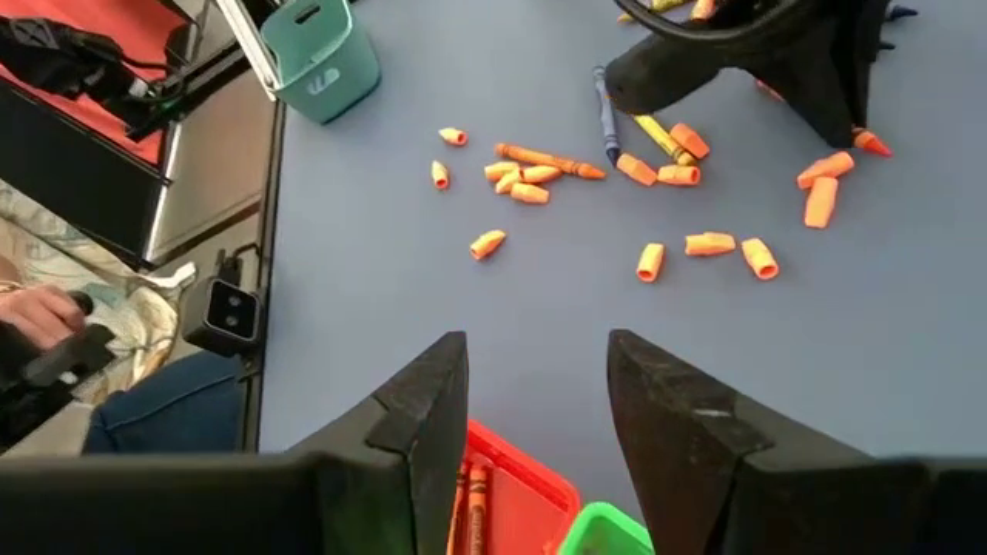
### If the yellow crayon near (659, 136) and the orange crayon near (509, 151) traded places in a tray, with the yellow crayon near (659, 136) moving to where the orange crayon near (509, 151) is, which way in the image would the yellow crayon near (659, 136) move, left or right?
left

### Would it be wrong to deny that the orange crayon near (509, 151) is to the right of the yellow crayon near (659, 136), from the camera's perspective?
no

